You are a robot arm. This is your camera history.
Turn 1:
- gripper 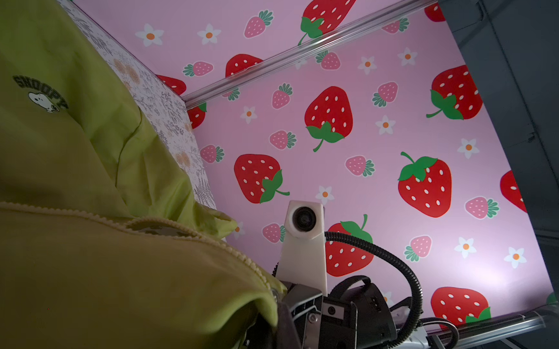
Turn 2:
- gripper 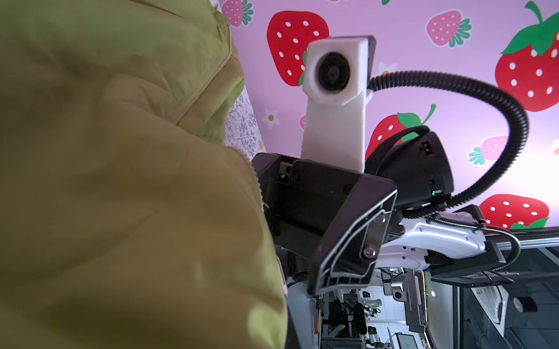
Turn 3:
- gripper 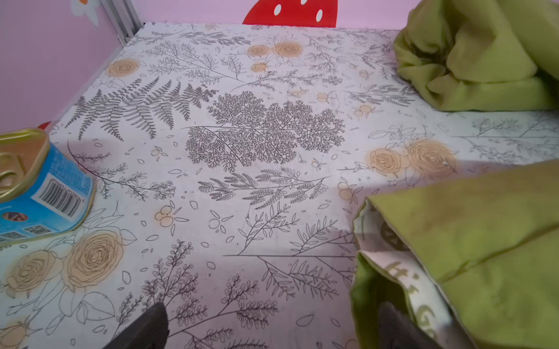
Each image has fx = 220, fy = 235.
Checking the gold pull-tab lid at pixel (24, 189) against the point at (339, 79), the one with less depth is the gold pull-tab lid at pixel (24, 189).
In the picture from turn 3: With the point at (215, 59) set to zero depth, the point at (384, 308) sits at -19 centimeters.
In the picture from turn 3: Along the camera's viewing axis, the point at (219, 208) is 16 centimeters out.
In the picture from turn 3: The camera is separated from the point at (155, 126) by 22 centimeters.
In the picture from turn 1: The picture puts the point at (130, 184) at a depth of 31 centimeters.
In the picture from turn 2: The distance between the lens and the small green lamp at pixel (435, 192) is 20 centimeters.
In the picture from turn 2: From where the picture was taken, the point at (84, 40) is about 18 centimeters away.
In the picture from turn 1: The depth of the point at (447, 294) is 66 centimeters.
